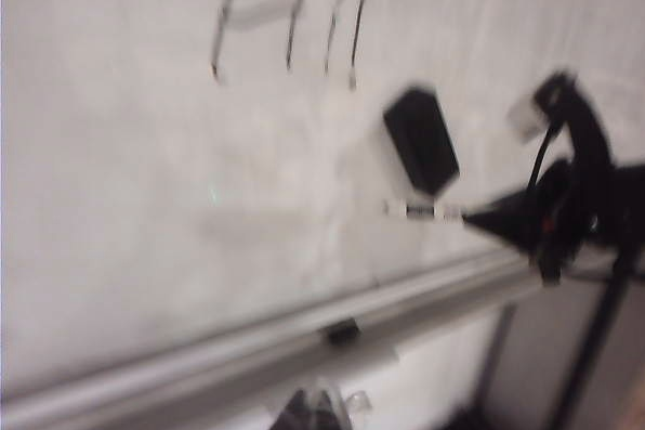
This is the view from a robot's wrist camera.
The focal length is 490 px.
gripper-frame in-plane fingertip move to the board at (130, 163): left: 5.6 in, down: 2.1 in
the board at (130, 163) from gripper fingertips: 11.0 in
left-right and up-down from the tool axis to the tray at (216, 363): left: 4.7 in, down: 10.3 in
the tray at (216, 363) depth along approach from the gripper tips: 10.2 in
